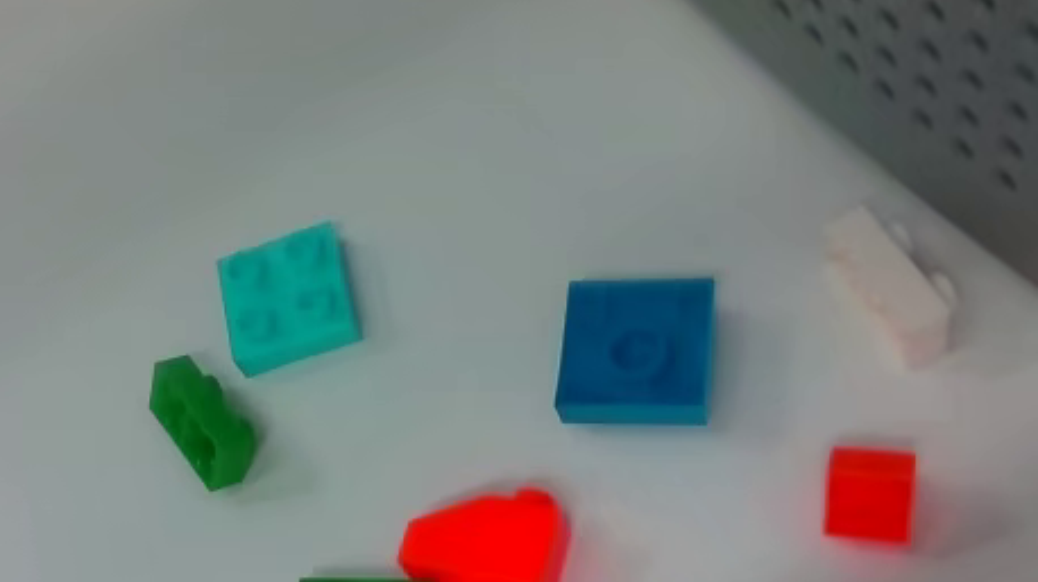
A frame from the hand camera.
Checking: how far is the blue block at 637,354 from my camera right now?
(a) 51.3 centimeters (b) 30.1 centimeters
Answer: b
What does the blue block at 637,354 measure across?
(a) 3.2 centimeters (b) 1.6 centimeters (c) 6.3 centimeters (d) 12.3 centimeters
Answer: a
